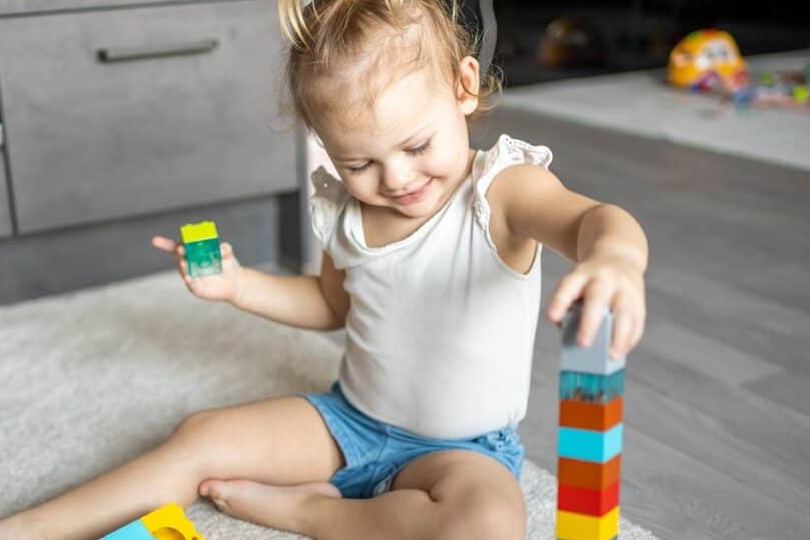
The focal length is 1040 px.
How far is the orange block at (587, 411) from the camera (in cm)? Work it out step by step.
Edges: (558, 417), (623, 413)
True span ≈ 4.5 cm
Span in the image = sqrt((623 - 558)^2 + (417 - 413)^2) = 65 px
Distance from the camera = focal length * true span / span in the image = 1040 * 4.5 / 65 = 72.0 cm
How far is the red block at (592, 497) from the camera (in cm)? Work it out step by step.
Edges: (557, 500), (619, 498)
True span ≈ 4.5 cm
Span in the image = sqrt((619 - 557)^2 + (500 - 498)^2) = 62 px
Distance from the camera = focal length * true span / span in the image = 1040 * 4.5 / 62 = 75.5 cm
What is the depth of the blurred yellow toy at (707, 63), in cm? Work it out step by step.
Edges: (666, 67), (746, 68)
True span ≈ 25.3 cm
Span in the image = sqrt((746 - 666)^2 + (68 - 67)^2) = 80 px
Distance from the camera = focal length * true span / span in the image = 1040 * 25.3 / 80 = 328.9 cm
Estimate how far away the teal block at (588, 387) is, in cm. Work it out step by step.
Edges: (559, 387), (624, 385)
True span ≈ 4.5 cm
Span in the image = sqrt((624 - 559)^2 + (387 - 385)^2) = 65 px
Distance from the camera = focal length * true span / span in the image = 1040 * 4.5 / 65 = 72.0 cm
